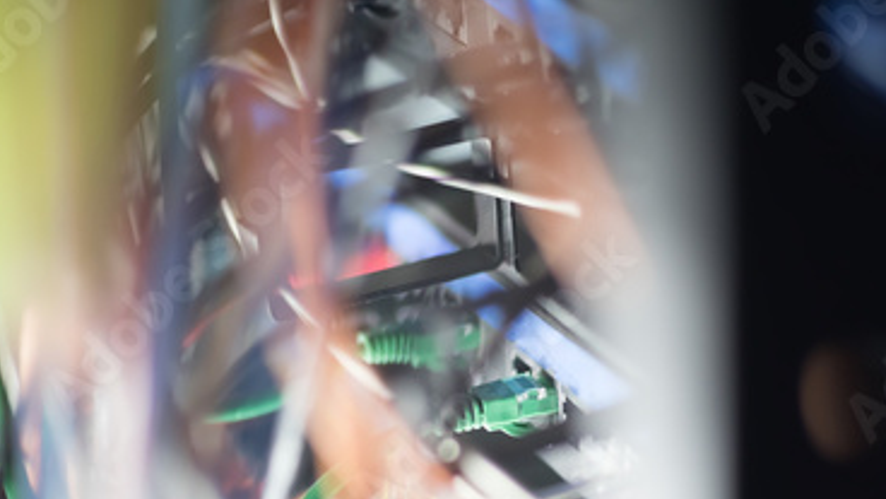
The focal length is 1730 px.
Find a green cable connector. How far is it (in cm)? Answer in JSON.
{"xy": [422, 345], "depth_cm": 45.2}
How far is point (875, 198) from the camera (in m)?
0.386
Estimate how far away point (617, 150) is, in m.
0.413
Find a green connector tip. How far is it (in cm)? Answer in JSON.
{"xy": [509, 406], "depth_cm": 43.5}
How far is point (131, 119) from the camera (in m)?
0.534
